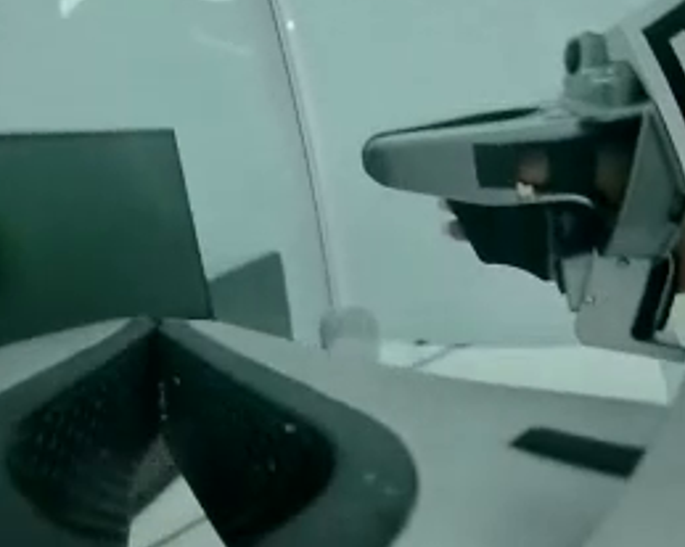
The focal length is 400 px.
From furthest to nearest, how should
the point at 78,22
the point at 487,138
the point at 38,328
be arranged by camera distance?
the point at 78,22
the point at 38,328
the point at 487,138

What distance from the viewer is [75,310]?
11.16 inches

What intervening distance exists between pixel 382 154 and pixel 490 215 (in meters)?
0.054

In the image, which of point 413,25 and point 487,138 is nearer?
point 487,138

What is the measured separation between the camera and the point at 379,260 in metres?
0.898

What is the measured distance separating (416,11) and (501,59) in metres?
0.173

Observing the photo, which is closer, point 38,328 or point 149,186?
point 38,328

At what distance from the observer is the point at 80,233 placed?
0.285m

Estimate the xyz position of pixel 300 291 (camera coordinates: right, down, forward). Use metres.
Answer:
(-0.083, 0.039, 0.860)

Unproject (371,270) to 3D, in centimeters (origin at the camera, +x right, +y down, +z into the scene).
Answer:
(6.0, -0.5, 91.5)

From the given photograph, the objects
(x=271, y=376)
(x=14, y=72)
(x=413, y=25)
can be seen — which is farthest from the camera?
(x=413, y=25)

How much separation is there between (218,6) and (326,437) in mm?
763

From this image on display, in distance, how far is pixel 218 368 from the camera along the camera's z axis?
90 mm

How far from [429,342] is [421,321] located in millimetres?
45

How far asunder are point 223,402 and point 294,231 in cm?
75.4

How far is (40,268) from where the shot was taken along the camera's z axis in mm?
250

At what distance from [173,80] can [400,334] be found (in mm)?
688

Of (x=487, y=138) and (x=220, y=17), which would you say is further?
(x=220, y=17)

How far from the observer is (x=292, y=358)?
9.8 centimetres

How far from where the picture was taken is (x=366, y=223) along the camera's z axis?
2.888 ft

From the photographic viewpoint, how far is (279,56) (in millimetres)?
777

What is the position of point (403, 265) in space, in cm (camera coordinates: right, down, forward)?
(12.1, -1.4, 88.1)

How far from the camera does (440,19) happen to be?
26.43 inches
